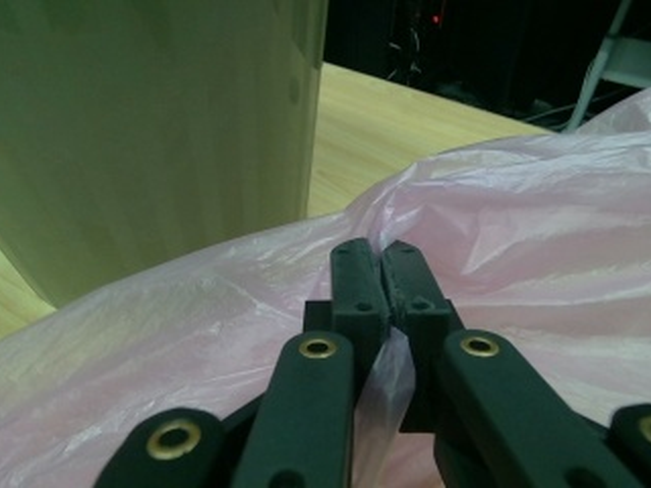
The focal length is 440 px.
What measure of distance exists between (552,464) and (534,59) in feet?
5.999

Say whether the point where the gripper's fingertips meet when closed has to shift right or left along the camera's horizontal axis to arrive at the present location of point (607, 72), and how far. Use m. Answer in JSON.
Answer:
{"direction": "right", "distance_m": 1.002}

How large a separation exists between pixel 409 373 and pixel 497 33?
1753 mm

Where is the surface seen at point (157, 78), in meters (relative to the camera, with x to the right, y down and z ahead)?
(-0.052, -0.051, 0.137)

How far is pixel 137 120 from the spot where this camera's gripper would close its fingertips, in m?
0.092

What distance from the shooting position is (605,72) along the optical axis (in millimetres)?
1560

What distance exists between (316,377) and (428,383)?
0.085 ft

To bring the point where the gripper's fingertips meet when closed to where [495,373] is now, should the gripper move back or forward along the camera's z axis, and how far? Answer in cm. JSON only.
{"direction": "back", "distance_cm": 4.9}

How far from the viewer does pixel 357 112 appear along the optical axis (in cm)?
39.4

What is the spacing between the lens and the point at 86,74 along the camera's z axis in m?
0.129

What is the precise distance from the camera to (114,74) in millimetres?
132

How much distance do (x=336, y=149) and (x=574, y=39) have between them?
68.10 inches

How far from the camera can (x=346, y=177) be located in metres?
0.314

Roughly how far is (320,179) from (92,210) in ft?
0.559

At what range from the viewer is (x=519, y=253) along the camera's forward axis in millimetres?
164

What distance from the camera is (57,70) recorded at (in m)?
0.127

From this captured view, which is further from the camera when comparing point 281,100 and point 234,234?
point 234,234

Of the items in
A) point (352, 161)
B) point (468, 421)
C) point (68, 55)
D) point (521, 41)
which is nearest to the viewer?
point (468, 421)

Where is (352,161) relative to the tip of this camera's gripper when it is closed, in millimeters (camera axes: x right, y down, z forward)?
(9, -68, 219)

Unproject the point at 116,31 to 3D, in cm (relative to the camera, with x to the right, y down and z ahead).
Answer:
(-5.8, -5.9, 12.3)

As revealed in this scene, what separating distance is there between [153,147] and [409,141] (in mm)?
246

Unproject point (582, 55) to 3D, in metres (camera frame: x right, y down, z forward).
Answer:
(0.974, -0.713, 1.639)

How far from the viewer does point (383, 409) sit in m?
0.077

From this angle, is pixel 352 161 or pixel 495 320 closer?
pixel 495 320

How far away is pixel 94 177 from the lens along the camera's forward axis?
0.156m

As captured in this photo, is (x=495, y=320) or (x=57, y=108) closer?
(x=57, y=108)

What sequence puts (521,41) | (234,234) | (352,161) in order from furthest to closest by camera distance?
(521,41), (352,161), (234,234)
